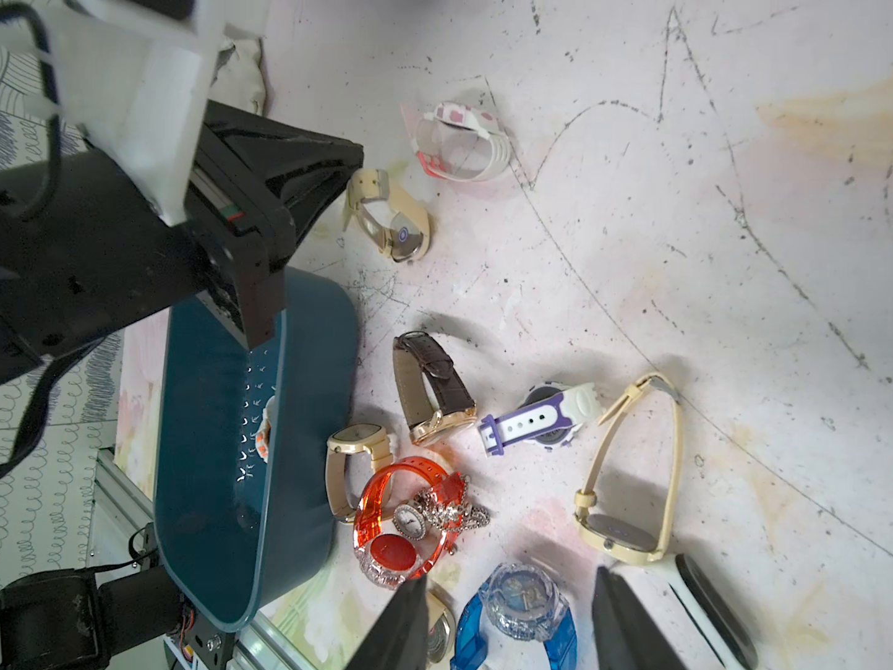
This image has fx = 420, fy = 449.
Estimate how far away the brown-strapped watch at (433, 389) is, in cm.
24.5
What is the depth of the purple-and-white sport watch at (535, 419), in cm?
20.1
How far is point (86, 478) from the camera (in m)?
0.593
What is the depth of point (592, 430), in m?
0.217
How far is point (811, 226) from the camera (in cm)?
16.9
